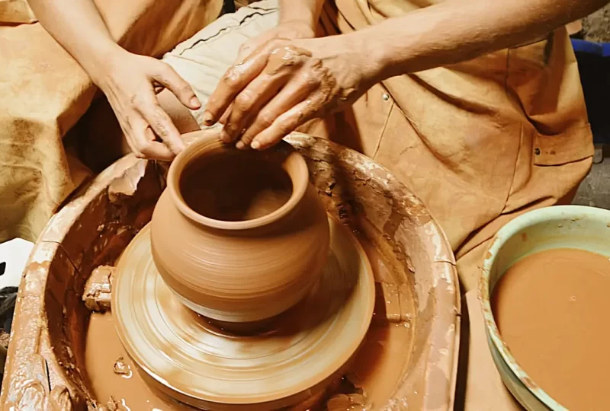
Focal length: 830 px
**distance camera the clay pot rim at (239, 224)
(Unit: cm)**
Relative to the camera, the clay pot rim at (239, 224) sits at a depth of 74.6 cm.

**please estimate depth for the point at (428, 32)
(Unit: cm)**
Relative to the camera, the point at (428, 32) sits at a depth of 83.9 cm.

**The point at (203, 229) is how far from the camera? (Unit: cm)**
The point at (203, 229) has a depth from the camera of 75.7 cm.

**Depth estimate for the point at (382, 297), please. (Unit: cm)**
Measured from the camera, the point at (382, 297) is 94.8 cm away.

**The point at (217, 205) closer than 200 cm to the lens?**
Yes

**For the log: distance between the point at (203, 229) and the clay pot rim at (239, 224)? (Unit: cm)**
The distance of the point at (203, 229) from the clay pot rim at (239, 224) is about 3.6 cm.

